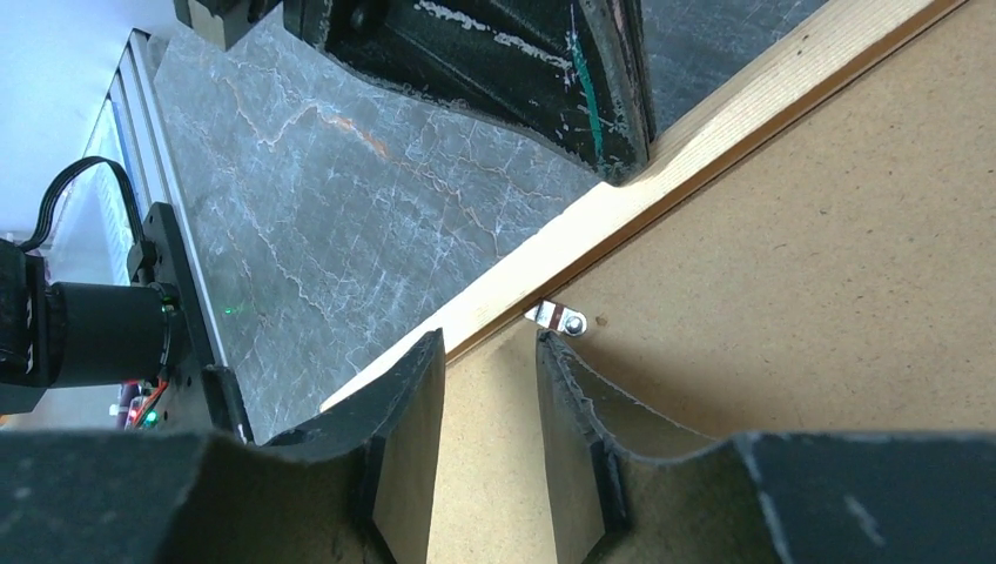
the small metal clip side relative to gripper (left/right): right
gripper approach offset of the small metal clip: 0.007 metres
